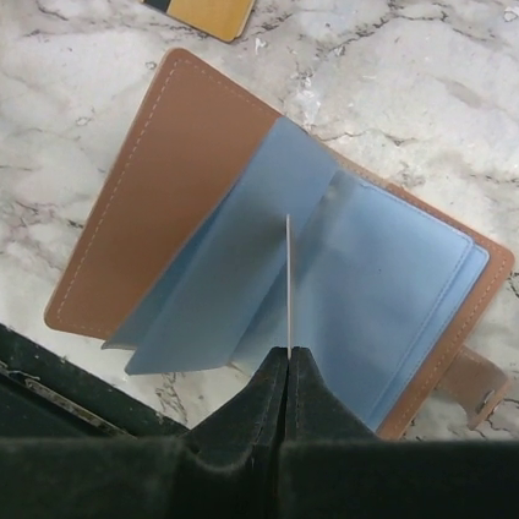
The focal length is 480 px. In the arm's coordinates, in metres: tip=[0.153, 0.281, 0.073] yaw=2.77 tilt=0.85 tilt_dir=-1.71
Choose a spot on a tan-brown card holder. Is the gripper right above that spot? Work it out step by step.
Tan-brown card holder: at (198, 129)
Going straight down, the gripper lands at: (327, 338)
Gap right in the image: about -0.034 m
Gap up in the image: about 0.075 m
Image right, in the arm's axes = (cos(yaw), sin(yaw)) = (cos(2.77), sin(2.77)) = (-0.932, 0.363)
Image up, in the arm's axes = (-sin(yaw), cos(yaw)) = (-0.363, -0.932)
Move = gap right * image right + gap up * image up = -0.034 * (-0.932, 0.363) + 0.075 * (-0.363, -0.932) = (0.004, -0.082) m
New position = tip + move = (0.153, 0.281) + (0.004, -0.082) = (0.157, 0.199) m
Length of the move = sqrt(0.004^2 + (-0.082)^2) = 0.082 m
Lined up (within 0.02 m)? 0.082 >= 0.02, so no
